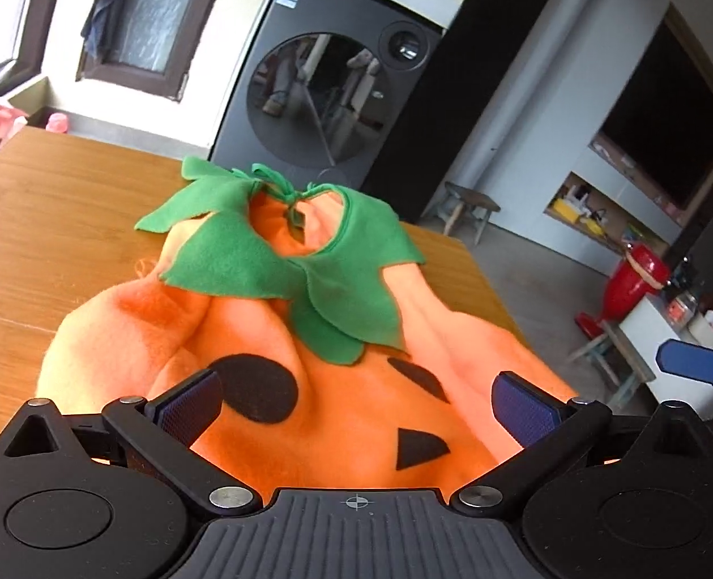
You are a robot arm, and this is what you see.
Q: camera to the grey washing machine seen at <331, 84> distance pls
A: 1.42 m
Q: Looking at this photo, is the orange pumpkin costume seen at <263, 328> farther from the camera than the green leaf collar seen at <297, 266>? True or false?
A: False
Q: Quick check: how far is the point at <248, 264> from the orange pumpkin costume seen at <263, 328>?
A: 0.05 m
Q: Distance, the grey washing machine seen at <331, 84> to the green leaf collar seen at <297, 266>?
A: 1.32 m
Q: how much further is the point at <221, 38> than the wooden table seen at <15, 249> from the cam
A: 1.04 m
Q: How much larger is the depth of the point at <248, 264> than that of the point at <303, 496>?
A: 0.21 m
